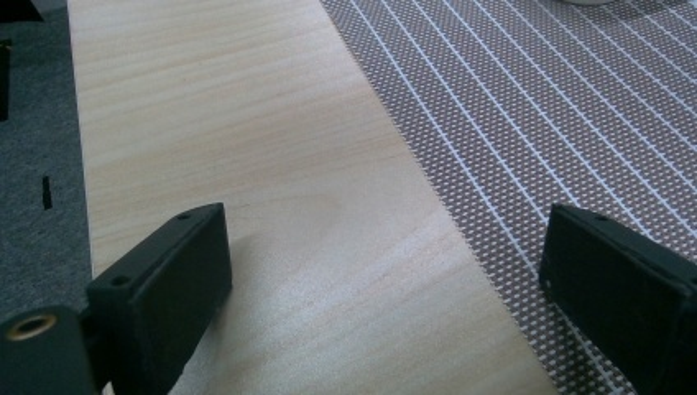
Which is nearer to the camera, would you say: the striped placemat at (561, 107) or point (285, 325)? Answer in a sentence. Between the striped placemat at (561, 107) and point (285, 325), the one closer to the camera is point (285, 325).
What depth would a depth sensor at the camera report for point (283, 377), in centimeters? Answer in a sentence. In camera coordinates, point (283, 377) has a depth of 8.8 cm.
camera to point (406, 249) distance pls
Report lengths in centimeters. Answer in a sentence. The range from the camera to point (406, 249) is 10.4 cm.
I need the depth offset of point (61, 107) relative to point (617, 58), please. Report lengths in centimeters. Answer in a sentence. From the camera, point (61, 107) is more distant than point (617, 58) by 82.7 cm.
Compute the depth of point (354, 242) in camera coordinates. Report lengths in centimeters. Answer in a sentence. The photo places point (354, 242) at a depth of 10.5 cm.
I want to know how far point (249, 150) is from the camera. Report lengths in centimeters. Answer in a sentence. Looking through the camera, point (249, 150) is about 12.1 cm away.
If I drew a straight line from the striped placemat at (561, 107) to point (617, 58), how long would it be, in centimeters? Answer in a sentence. The distance from the striped placemat at (561, 107) to point (617, 58) is 4.0 cm.
